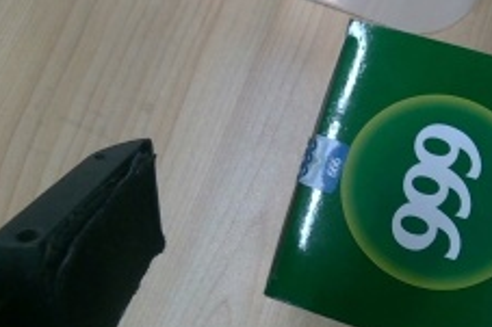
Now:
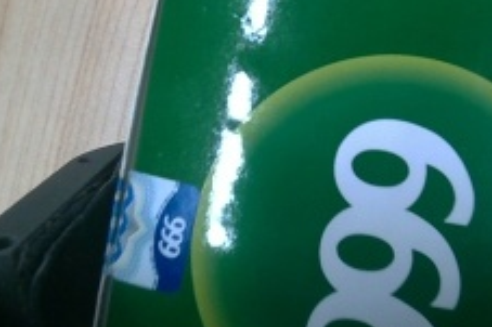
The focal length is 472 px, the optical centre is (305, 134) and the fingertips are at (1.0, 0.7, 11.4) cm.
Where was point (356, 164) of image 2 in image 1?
[425, 143]
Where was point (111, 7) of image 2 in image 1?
[266, 59]
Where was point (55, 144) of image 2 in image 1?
[217, 141]
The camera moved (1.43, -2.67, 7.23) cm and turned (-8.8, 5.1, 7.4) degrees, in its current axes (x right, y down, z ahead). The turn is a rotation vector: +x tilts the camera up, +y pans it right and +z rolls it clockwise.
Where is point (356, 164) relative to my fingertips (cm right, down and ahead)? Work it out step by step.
Match in image 1: (425, 143)
Lens distortion: small
With the camera's turn undone = (425, 143) rotated by (8.8, -5.1, -7.4) degrees = (378, 58)
Parallax in y = 58 - 164 = -106 px
Pixels from centre = 58 - 134 = -76 px
Depth = (focal length * move down - pixels from centre * move ahead) / parallax = (472 * (-2.67) - (-76) * 7.23) / (-106) = (-1260.24 - (-549.48)) / (-106) = -710.76 / (-106) = 6.7 cm
Right of the camera = (x - centre x) * depth / focal length = (356 - 305) * 6.7 / 472 = 0.7 cm
Down from the camera = (y - centre y) * depth / focal length = (164 - 134) * 6.7 / 472 = 0.4 cm
Offset = (right, down, depth) - fingertips = (0.7, 0.4, 6.7) - (1.0, 0.7, 11.4) = (-0.3, -0.3, -4.7) cm
Is that point where the fingertips would close? maybe
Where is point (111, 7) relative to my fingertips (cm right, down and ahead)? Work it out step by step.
Match in image 1: (266, 59)
Lens distortion: small
With the camera's turn undone = (266, 59) rotated by (8.8, -5.1, -7.4) degrees = (206, -10)
Parallax in x = 206 - 111 = 95 px
Pixels from centre = 206 - 305 = -99 px
Depth = (focal length * move right - pixels from centre * move ahead) / parallax = (472 * 1.43 - (-99) * 7.23) / 95 = (674.96 - (-715.77)) / 95 = 1390.73 / 95 = 14.6 cm
Right of the camera = (x - centre x) * depth / focal length = (111 - 305) * 14.6 / 472 = -6.0 cm
Down from the camera = (y - centre y) * depth / focal length = (7 - 134) * 14.6 / 472 = -3.9 cm
Offset = (right, down, depth) - fingertips = (-6.0, -3.9, 14.6) - (1.0, 0.7, 11.4) = (-7.0, -4.6, 3.2) cm
Is that point where the fingertips would close? no
